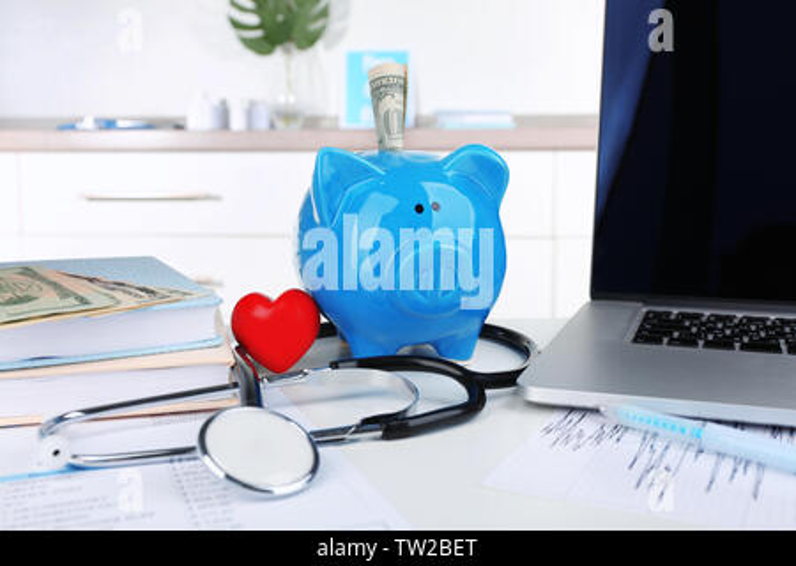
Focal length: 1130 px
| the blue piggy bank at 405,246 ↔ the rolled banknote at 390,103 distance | 0.09 meters |
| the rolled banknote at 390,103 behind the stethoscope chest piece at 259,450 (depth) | 0.14 meters |
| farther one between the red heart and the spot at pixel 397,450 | the red heart |
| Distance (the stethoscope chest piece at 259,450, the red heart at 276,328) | 0.14 meters |
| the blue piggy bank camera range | 0.57 meters |
